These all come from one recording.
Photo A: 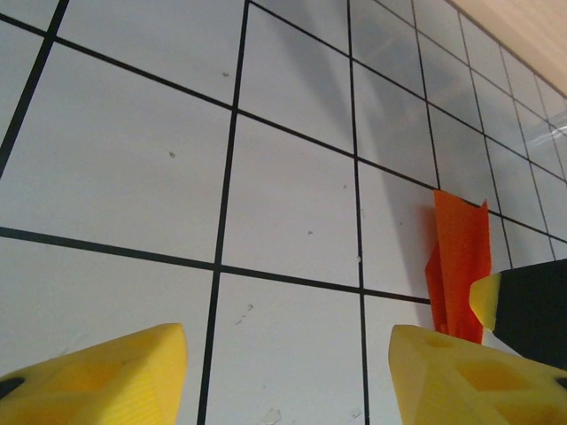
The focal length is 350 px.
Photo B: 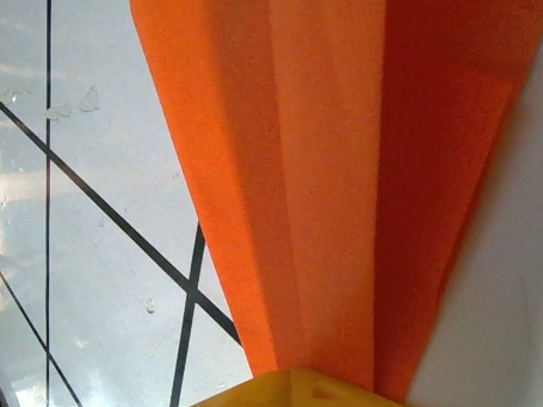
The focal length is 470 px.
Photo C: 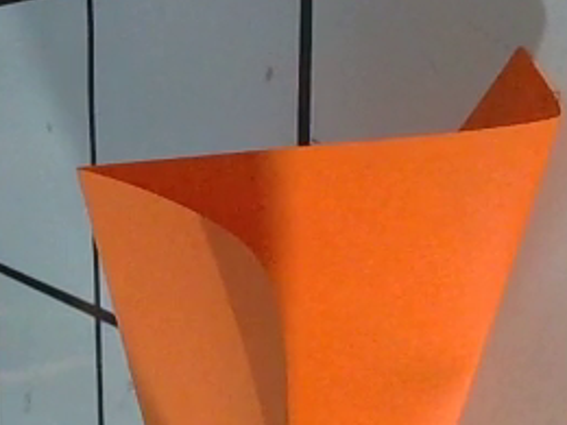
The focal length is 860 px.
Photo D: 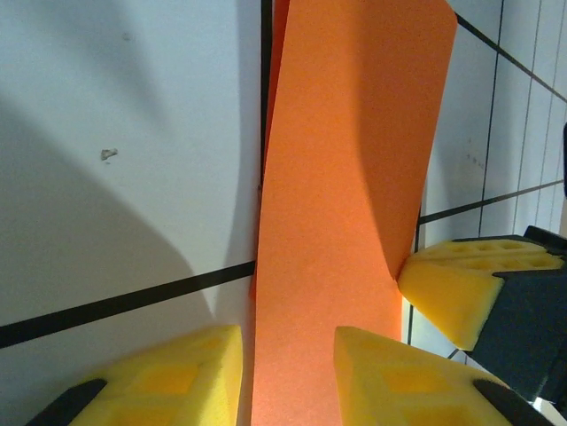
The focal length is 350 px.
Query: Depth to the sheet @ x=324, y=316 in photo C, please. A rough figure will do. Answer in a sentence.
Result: It's 0.12 m away.
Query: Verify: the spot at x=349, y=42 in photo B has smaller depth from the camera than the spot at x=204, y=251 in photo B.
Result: Yes
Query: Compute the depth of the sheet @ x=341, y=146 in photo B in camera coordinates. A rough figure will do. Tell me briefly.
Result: Close to 0.08 m.
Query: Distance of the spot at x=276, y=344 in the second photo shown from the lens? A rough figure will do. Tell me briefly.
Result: Depth: 0.10 m.
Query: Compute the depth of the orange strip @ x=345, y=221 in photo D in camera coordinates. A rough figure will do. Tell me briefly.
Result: 0.13 m, roughly.
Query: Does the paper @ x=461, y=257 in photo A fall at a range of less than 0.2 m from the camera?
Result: No
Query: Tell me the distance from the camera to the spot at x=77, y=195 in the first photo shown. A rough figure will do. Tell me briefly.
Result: 0.16 m or so.
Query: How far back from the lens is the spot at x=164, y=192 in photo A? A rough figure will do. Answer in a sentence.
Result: It's about 0.18 m away.
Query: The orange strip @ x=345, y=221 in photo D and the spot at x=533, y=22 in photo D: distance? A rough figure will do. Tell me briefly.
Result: Straight line: 0.28 m.
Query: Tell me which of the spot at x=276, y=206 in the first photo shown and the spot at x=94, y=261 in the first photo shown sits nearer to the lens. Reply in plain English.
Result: Going with the spot at x=94, y=261 in the first photo shown.
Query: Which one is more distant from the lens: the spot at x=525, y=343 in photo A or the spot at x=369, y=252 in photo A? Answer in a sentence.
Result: The more distant is the spot at x=369, y=252 in photo A.
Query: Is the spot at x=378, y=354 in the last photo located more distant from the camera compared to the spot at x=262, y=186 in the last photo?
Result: No
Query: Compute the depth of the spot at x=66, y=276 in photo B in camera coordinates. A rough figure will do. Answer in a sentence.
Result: The camera is 0.19 m from the spot at x=66, y=276 in photo B.
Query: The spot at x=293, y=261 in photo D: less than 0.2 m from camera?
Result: Yes
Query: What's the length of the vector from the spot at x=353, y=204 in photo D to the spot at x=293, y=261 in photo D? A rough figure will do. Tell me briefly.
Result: 0.03 m
